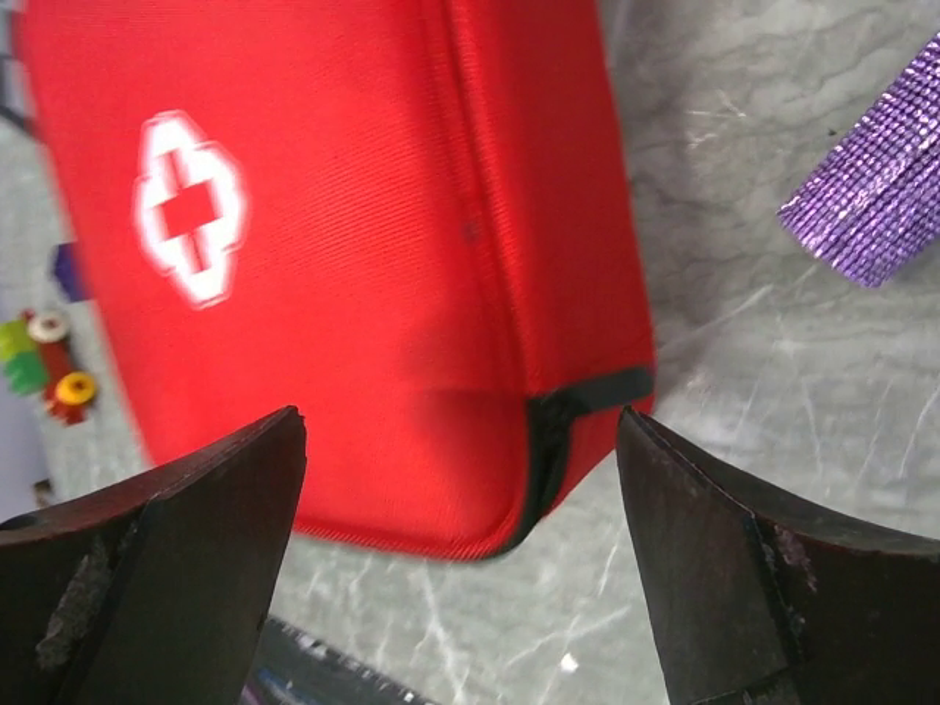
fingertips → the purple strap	4.8 in
